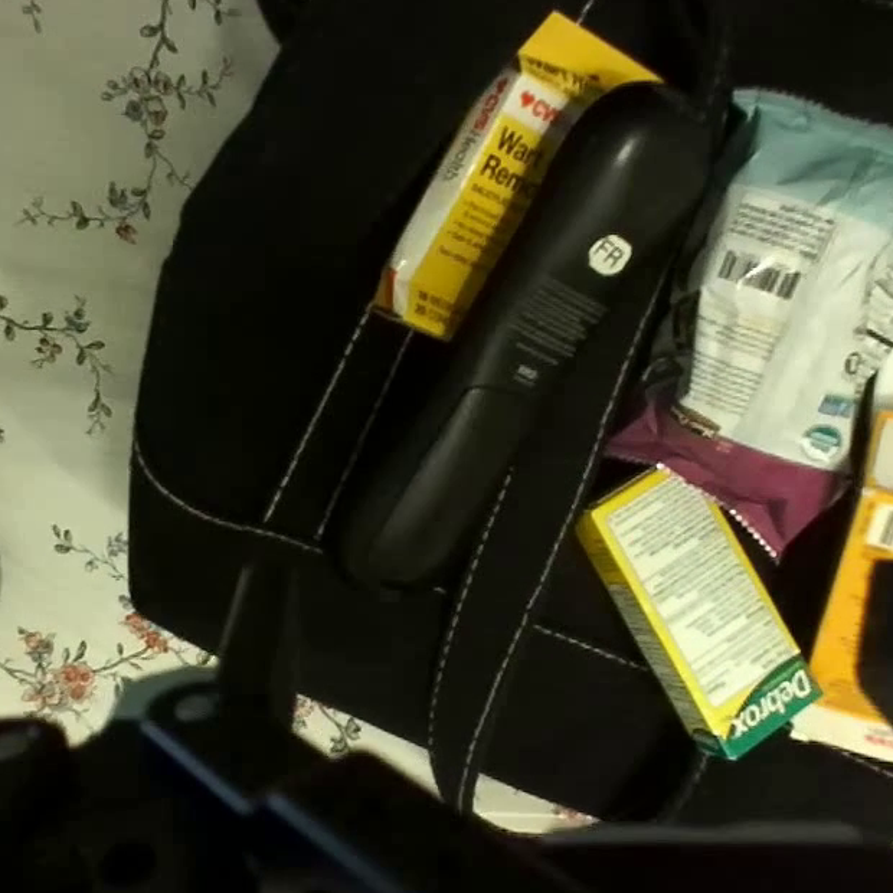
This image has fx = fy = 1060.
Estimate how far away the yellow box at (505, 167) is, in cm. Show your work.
Actual size ≈ 11.7 cm
Edges: (387, 312), (607, 43)
Size in pixels = sqrt((607 - 387)^2 + (312 - 43)^2) = 348 px
Depth = focal length * actual size / size in pixels = 1060 * 11.7 / 348 = 35.6 cm
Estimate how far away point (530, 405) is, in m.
0.353
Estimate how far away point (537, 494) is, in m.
0.380
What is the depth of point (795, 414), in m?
0.343
